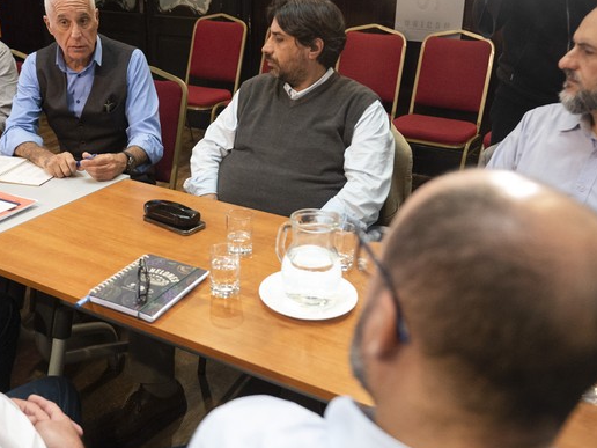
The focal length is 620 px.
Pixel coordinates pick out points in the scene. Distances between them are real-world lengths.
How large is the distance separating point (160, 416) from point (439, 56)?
10.1 ft

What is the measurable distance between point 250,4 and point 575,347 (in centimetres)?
516

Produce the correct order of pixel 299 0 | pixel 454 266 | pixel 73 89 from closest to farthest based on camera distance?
pixel 454 266, pixel 299 0, pixel 73 89

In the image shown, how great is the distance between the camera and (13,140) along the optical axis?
244 centimetres

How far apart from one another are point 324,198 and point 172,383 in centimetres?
82

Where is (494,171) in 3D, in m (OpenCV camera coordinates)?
(0.18, -0.05, 0.58)

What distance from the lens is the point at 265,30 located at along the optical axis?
17.2 feet

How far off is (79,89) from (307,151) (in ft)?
3.63

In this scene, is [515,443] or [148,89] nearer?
[515,443]

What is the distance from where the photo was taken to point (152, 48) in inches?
229

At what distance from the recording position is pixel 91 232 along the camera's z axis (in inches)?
68.3

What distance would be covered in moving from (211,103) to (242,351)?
344 centimetres

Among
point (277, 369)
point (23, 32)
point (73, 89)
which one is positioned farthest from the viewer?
point (23, 32)

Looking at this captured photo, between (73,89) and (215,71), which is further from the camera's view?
(215,71)

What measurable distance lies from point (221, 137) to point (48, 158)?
0.65 metres

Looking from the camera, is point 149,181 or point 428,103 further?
point 428,103

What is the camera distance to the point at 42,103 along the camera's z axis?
268 centimetres

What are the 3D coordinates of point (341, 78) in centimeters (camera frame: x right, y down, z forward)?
(16, -53, 226)

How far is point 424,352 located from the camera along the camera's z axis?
558 millimetres

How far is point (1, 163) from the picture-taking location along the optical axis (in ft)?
7.33

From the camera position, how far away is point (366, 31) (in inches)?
191

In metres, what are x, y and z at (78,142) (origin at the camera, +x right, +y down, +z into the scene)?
(-0.97, -0.36, 2.72)

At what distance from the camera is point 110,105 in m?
2.63
